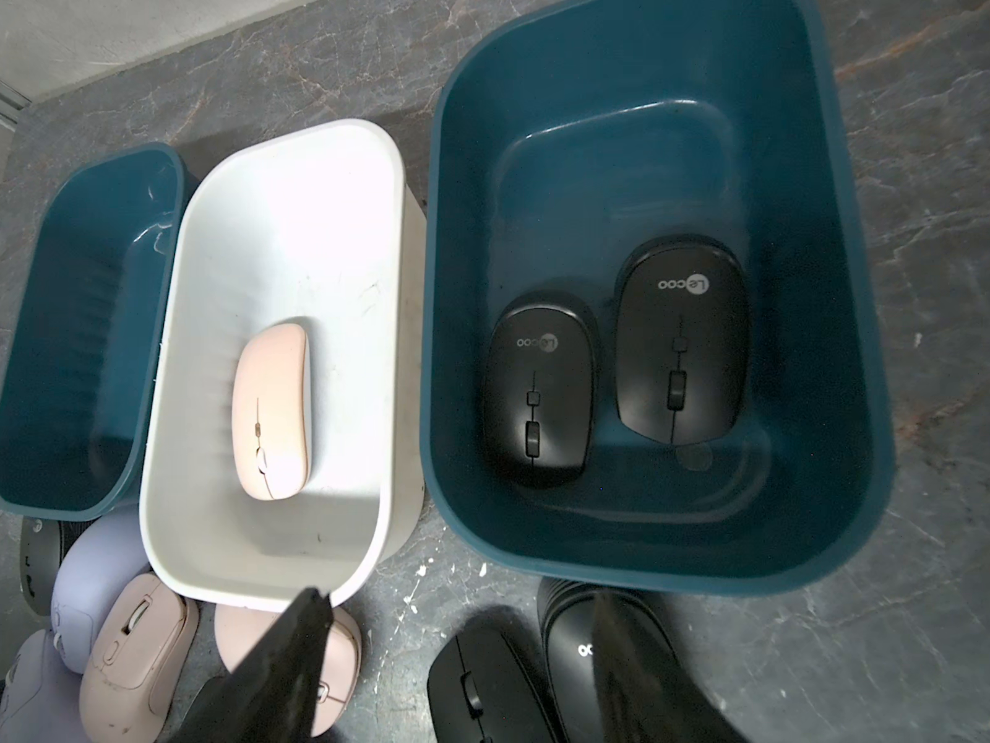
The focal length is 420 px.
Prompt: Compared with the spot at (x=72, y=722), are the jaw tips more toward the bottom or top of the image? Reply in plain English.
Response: The jaw tips are closer to the top edge than the spot at (x=72, y=722).

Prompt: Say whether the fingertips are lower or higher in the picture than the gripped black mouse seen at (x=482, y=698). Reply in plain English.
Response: The fingertips are higher in the picture.

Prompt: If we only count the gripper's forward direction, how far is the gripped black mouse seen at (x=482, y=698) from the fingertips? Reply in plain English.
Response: For the fingertips to be even with the gripped black mouse seen at (x=482, y=698), the arm must advance 5.1 centimetres.

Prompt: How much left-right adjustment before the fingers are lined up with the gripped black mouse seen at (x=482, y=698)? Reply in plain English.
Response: The TCP must translate sideways to align with the gripped black mouse seen at (x=482, y=698), by 0.9 centimetres right.

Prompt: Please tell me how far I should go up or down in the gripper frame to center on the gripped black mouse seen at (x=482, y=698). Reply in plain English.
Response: The gripper's vertical error to the gripped black mouse seen at (x=482, y=698), expressed in its own frame, is 13.3 centimetres down.

